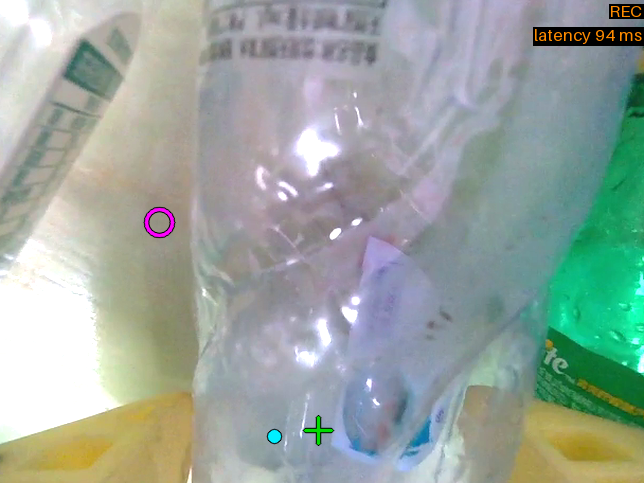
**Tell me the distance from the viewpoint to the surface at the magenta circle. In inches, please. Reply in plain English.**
Looks like 3.4 inches.

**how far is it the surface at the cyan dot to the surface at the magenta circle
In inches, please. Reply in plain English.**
Best guess: 1.9 inches.

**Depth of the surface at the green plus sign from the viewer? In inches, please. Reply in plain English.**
Somewhere near 2.7 inches.

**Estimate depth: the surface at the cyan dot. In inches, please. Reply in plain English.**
2.7 inches, roughly.

